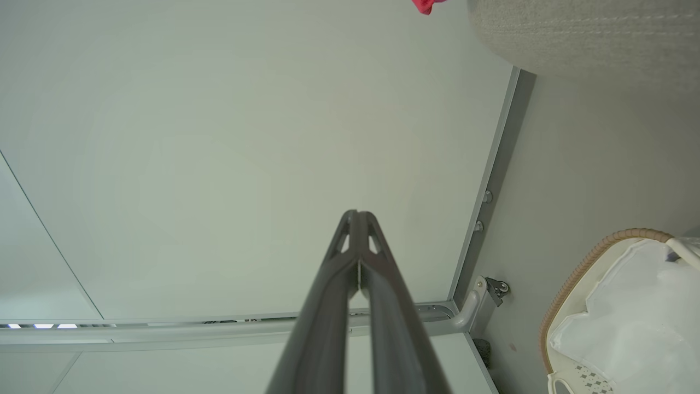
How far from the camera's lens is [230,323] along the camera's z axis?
84.3 centimetres

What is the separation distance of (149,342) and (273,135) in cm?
71.5

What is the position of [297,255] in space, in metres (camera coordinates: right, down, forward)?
(-0.154, 0.176, 0.801)

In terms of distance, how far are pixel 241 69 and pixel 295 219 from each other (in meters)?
0.384

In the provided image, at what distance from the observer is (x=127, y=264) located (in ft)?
2.505

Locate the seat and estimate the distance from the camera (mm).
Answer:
(591, 33), 169 mm

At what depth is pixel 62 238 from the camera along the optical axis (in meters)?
0.702

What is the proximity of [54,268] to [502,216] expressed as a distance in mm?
1284

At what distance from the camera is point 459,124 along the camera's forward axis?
64.8 centimetres

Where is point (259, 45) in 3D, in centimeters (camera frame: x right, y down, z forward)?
(-18.4, -30.8, 54.0)

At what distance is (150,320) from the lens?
0.876 m

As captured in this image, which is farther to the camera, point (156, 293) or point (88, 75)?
point (156, 293)

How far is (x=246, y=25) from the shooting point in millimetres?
521

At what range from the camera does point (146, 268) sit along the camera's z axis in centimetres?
77.6

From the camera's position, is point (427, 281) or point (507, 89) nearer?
point (507, 89)

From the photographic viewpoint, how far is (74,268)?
0.752 metres

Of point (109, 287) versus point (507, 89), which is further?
point (109, 287)

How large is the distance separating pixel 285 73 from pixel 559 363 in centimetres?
72.8

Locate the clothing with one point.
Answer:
(428, 5)
